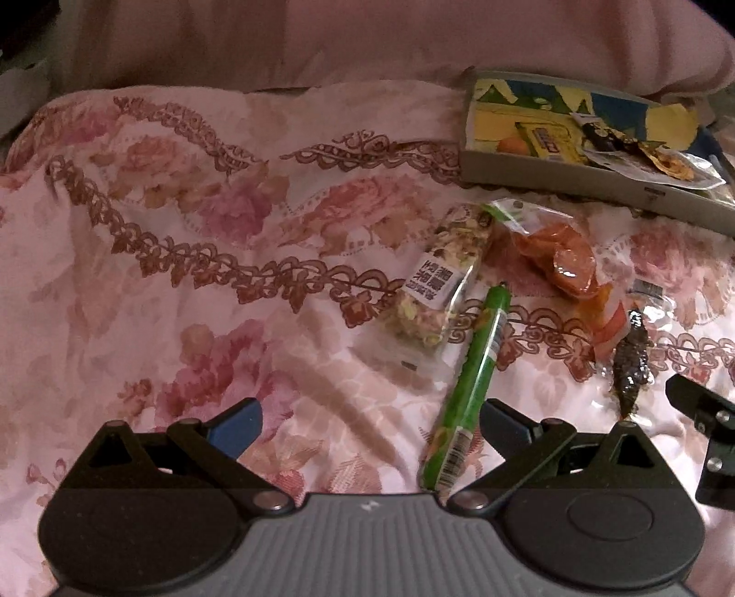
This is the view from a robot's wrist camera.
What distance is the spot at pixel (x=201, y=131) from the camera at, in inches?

13.6 in.

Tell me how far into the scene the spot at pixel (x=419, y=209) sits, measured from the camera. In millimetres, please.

278 mm.

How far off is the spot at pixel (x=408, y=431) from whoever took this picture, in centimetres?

17.0 cm.

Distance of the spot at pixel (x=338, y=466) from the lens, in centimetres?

16.6 cm.

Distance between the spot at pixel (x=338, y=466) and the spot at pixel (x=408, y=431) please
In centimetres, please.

4.1 cm.

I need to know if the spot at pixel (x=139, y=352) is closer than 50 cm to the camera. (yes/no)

Yes.

